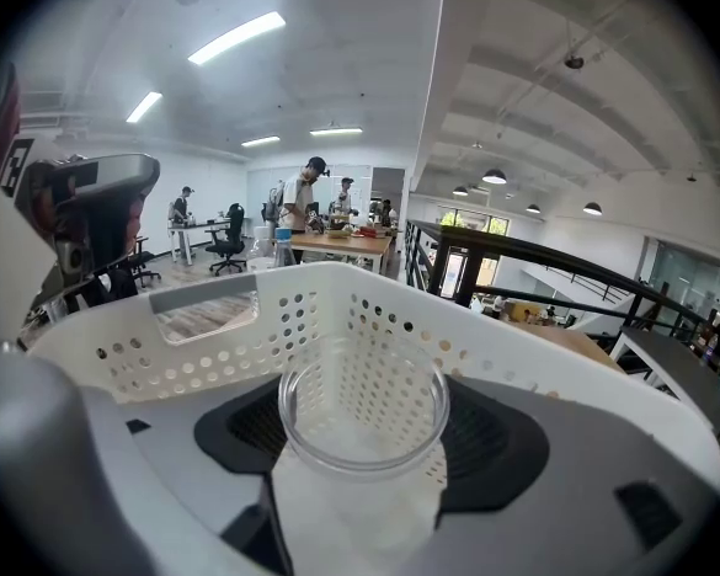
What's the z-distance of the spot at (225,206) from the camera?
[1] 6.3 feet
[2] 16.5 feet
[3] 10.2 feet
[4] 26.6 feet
[2]
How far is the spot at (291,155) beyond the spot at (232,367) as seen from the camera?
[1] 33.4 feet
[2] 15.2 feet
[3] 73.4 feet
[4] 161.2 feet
[2]
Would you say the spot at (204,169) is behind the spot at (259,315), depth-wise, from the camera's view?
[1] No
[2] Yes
[2]
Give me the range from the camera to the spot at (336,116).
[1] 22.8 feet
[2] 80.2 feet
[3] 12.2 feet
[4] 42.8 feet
[3]
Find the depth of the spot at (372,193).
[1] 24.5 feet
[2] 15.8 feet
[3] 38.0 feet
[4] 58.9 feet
[2]
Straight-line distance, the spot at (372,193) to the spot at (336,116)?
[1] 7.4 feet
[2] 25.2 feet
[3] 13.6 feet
[1]
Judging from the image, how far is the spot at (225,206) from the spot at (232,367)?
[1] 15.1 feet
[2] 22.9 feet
[2]
